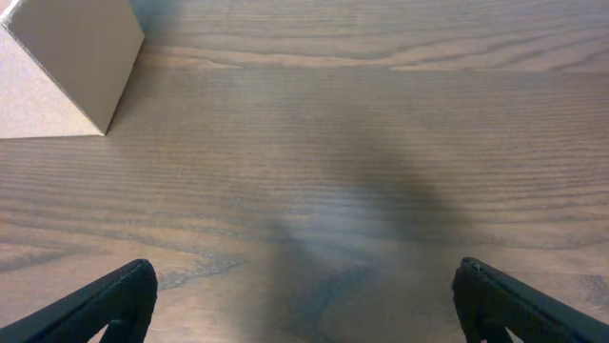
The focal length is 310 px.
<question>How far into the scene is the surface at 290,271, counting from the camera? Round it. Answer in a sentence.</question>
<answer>The depth is 0.19 meters.</answer>
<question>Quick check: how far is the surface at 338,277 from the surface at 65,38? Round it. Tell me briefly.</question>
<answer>0.24 meters or so.</answer>
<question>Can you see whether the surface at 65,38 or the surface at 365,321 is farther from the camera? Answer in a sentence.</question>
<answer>The surface at 65,38, it's more distant.</answer>
